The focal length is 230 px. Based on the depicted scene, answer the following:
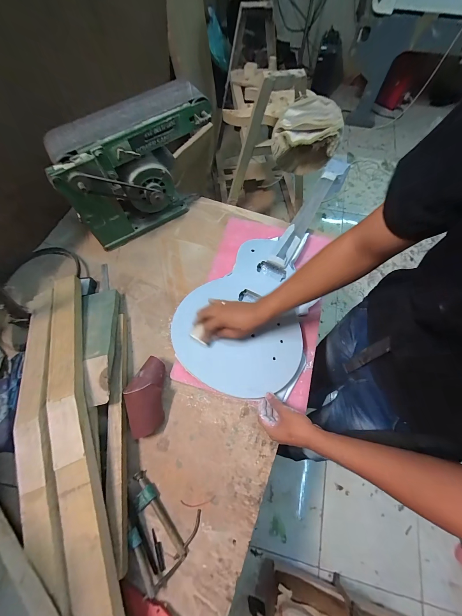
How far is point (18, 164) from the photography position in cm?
54.3

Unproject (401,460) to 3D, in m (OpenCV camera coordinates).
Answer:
(0.238, 0.213, 0.321)

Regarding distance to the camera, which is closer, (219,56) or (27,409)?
(27,409)

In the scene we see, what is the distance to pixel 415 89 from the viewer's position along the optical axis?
1.778 m

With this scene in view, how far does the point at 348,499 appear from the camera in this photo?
3.405 ft

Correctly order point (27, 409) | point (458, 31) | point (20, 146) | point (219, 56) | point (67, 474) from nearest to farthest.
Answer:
point (67, 474) → point (27, 409) → point (20, 146) → point (458, 31) → point (219, 56)

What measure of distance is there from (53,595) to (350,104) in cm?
297.5

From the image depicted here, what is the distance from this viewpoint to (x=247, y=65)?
1239 millimetres

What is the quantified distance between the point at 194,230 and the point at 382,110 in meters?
2.308

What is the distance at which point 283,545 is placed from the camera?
94.6 centimetres

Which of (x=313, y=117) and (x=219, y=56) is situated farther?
(x=219, y=56)

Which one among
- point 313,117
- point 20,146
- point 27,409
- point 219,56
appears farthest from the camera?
point 219,56

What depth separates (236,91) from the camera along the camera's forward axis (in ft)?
4.153

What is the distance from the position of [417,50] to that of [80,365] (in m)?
2.602

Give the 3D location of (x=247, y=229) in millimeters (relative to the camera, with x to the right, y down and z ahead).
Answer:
(54, -254, 746)

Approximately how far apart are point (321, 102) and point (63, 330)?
1067 mm

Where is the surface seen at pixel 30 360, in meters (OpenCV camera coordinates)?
(-0.455, 0.119, 0.523)

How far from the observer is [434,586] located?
91.3cm

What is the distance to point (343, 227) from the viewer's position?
1.679m

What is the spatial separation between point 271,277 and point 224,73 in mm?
2482

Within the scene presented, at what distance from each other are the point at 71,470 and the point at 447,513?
559 millimetres

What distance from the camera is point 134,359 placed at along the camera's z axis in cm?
60.3

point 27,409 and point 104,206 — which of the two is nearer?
point 27,409
